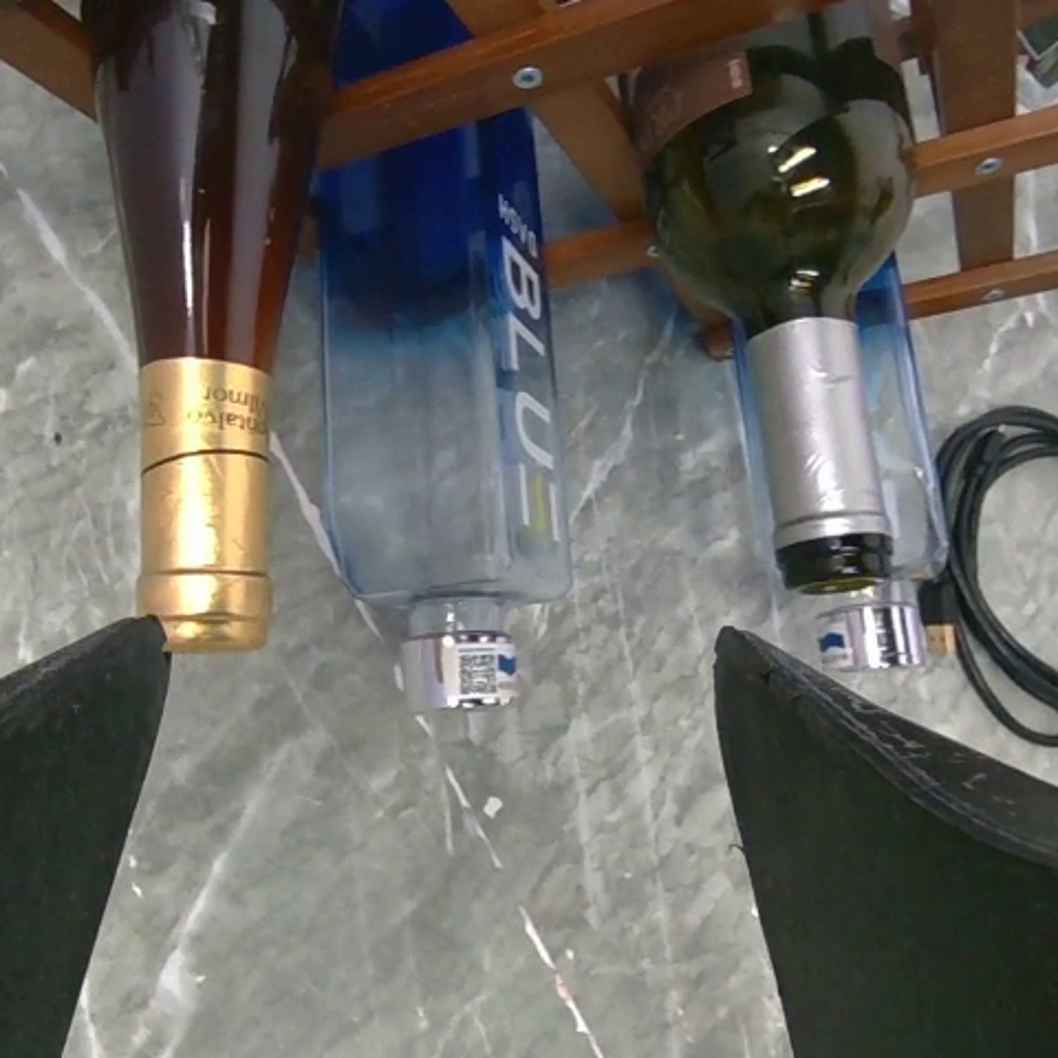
**Find the true width of the gold cap at 201,589. (in centimeters) Reply in plain English.**
Width-wise, the gold cap at 201,589 comes in at 2.6 centimeters.

**Which of the gold cap at 201,589 or the blue bottle at 441,428 is the shorter distance from the camera? Reply in plain English.**
Comparing how far the gold cap at 201,589 and the blue bottle at 441,428 are from the camera, the nearer is the gold cap.

**Please estimate the real-world length of the gold cap at 201,589, taking its longest visible dimension. (in centimeters) Reply in plain English.**
The estimated length of the gold cap at 201,589 is 6.2 centimeters.

**Tell me the distance between the gold cap at 201,589 and the dark wine bottle at 772,126. (in centimeters) Reply in plain English.**
Measured in 3D, the distance from the gold cap at 201,589 to the dark wine bottle at 772,126 is 18.1 centimeters.

**Depth reading at the dark wine bottle at 772,126, in centimeters? Reply in plain English.**
The image puts the dark wine bottle at 772,126 at a depth of 24.1 centimeters.

